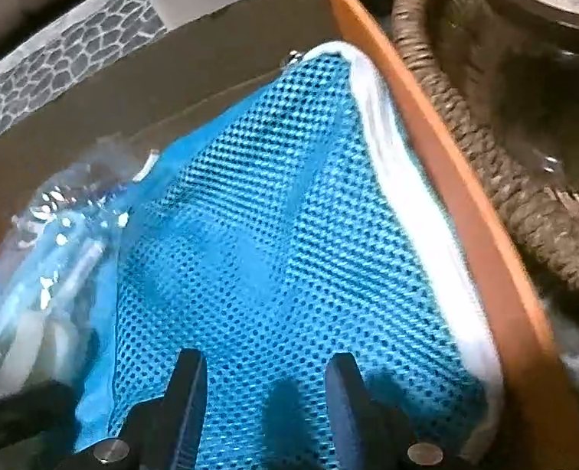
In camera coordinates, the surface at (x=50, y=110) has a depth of 23.4 centimeters.
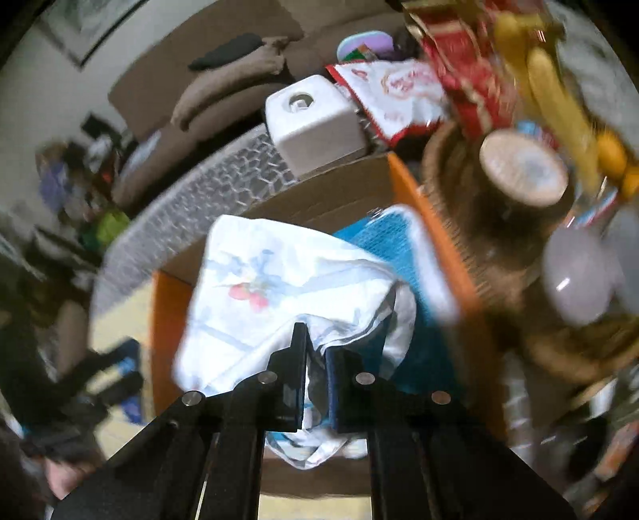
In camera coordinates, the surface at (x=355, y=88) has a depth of 28.4 centimeters.
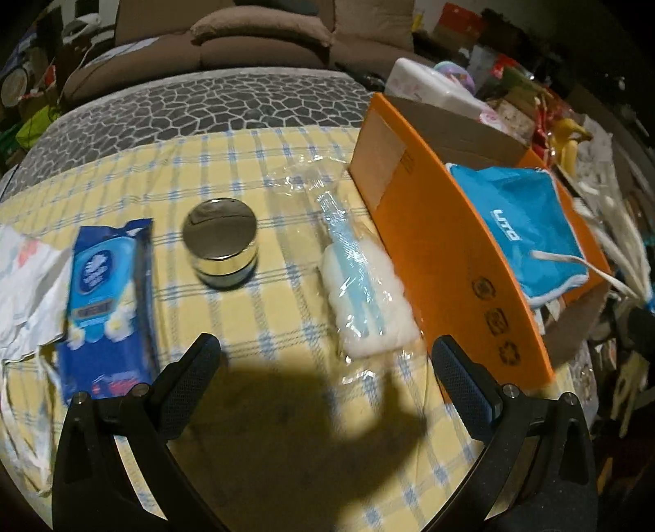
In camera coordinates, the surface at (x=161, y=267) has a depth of 15.4 centimeters.
